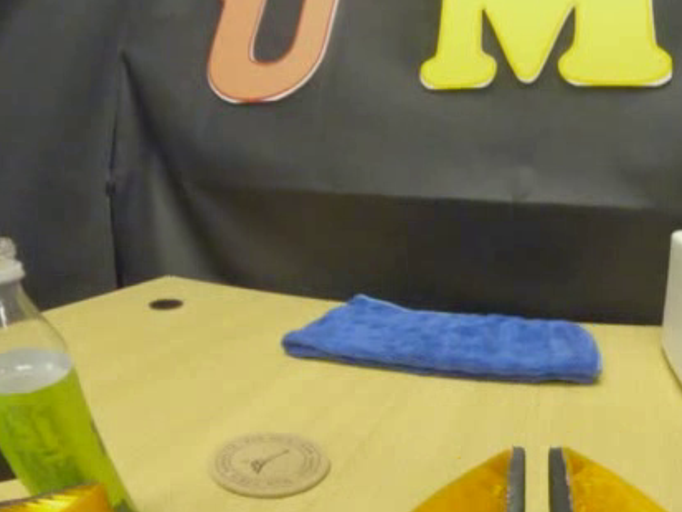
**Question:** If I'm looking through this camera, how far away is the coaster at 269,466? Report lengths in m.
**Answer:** 0.370

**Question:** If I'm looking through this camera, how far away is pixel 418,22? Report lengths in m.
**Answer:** 0.701

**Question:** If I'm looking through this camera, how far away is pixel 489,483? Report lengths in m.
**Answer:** 0.121

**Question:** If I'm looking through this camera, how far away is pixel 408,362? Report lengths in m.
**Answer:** 0.542

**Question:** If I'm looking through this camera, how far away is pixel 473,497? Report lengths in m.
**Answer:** 0.115

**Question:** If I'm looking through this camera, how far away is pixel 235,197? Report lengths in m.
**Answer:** 0.916

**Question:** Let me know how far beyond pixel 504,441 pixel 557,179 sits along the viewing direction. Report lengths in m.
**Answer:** 0.225

